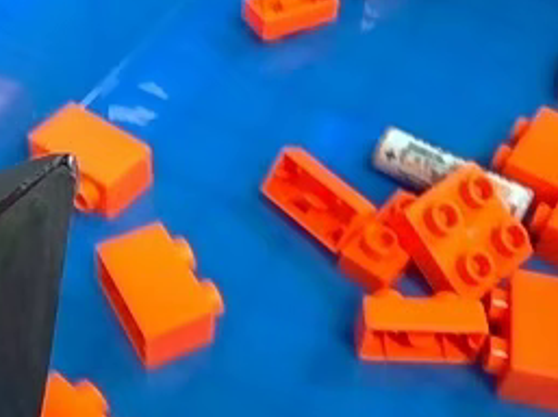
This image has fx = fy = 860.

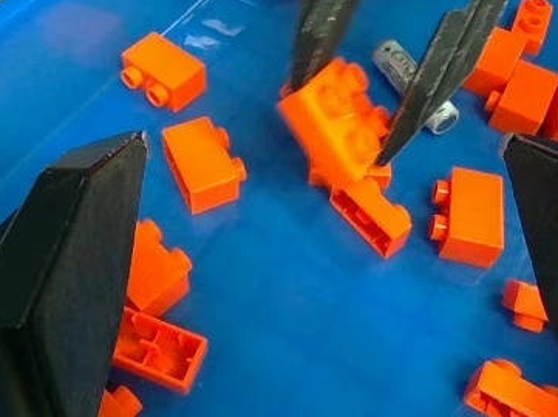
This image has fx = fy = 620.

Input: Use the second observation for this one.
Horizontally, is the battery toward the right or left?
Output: right
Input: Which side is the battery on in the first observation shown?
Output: right
